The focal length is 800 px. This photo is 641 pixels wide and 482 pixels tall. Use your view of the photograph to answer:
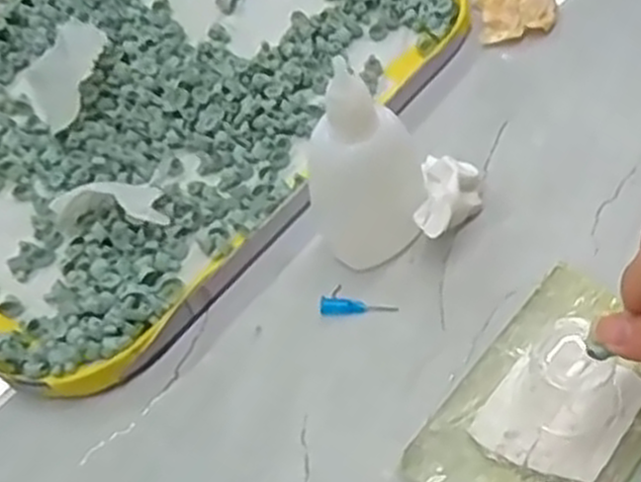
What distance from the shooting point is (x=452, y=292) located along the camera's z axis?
0.318 metres

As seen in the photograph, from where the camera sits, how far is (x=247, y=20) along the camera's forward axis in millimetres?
424

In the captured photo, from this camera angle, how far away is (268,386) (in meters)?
0.309

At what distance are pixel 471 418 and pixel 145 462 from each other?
120 mm

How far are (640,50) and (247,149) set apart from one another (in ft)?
0.623

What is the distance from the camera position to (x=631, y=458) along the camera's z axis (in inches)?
10.24

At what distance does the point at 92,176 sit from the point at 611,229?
21.9 cm

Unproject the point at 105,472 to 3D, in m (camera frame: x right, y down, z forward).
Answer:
(-0.077, 0.085, 0.304)

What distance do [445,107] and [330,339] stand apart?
0.127 m

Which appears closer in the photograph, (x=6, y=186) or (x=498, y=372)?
(x=498, y=372)

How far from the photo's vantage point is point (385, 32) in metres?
0.404

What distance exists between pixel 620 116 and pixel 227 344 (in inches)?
7.86

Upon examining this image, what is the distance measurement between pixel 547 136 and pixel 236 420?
0.183 m

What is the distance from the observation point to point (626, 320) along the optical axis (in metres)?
0.231

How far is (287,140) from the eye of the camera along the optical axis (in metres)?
0.372

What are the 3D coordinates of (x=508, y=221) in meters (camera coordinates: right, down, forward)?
(0.079, -0.008, 0.332)

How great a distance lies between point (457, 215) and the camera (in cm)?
33.7

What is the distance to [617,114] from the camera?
0.358 metres

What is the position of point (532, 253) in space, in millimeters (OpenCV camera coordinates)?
(86, 5, 319)
